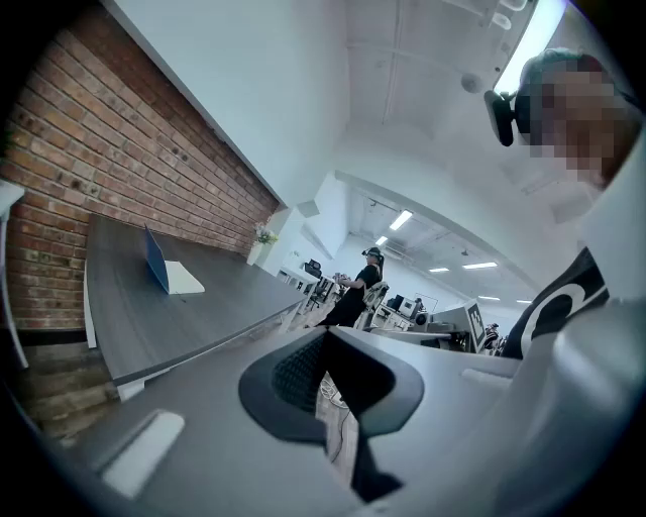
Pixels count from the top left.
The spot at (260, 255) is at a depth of 157 cm.
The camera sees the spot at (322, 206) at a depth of 188 cm.
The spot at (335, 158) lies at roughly 170 cm from the camera.
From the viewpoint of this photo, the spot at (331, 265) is 565 cm away.
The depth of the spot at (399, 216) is 326 cm.
